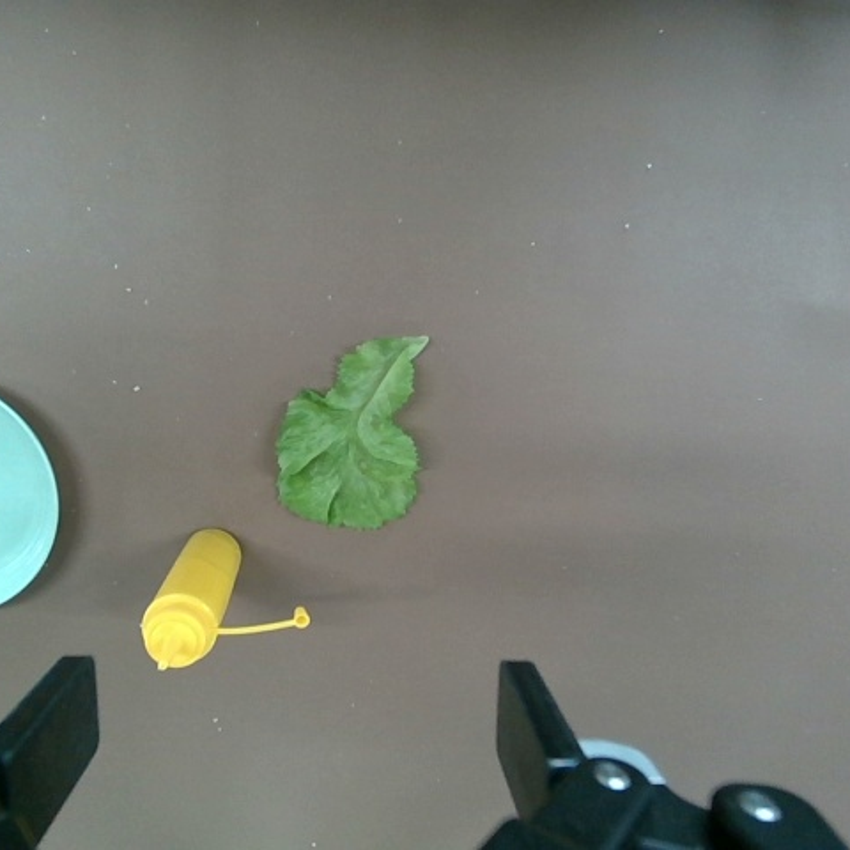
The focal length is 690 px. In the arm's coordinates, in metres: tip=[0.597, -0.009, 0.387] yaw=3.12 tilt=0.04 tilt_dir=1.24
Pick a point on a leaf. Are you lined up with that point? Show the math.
Leaf: at (347, 459)
Going straight down, the gripper lands at: (337, 431)
Error right in the picture ≈ 0.008 m
Error up in the picture ≈ -0.023 m
Picture right, in the arm's axes = (cos(yaw), sin(yaw)) = (cos(3.12), sin(3.12)) = (-1.000, 0.022)
Picture up, in the arm's axes = (-sin(yaw), cos(yaw)) = (-0.022, -1.000)
Move = error right × picture right + error up × picture up = 0.008 × (-1.000, 0.022) + (-0.023) × (-0.022, -1.000) = (-0.007, 0.023) m
Target = tip + move = (0.597, -0.009) + (-0.007, 0.023) = (0.590, 0.014) m
Distance to move = √((-0.007)² + 0.023²) = 0.024 m
Lined up (within 0.02 m)? 0.024 ≥ 0.02, so no
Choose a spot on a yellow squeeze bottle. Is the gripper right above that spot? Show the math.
Yellow squeeze bottle: at (181, 620)
Going straight down, the gripper lands at: (337, 431)
Error right in the picture ≈ -0.094 m
Error up in the picture ≈ -0.096 m
Picture right, in the arm's axes = (cos(yaw), sin(yaw)) = (cos(3.12), sin(3.12)) = (-1.000, 0.022)
Picture up, in the arm's axes = (-sin(yaw), cos(yaw)) = (-0.022, -1.000)
Move = error right × picture right + error up × picture up = -0.094 × (-1.000, 0.022) + (-0.096) × (-0.022, -1.000) = (0.096, 0.094) m
Target = tip + move = (0.597, -0.009) + (0.096, 0.094) = (0.693, 0.085) m
Distance to move = √(0.096² + 0.094²) = 0.134 m
Lined up (within 0.02 m)? 0.134 ≥ 0.02, so no
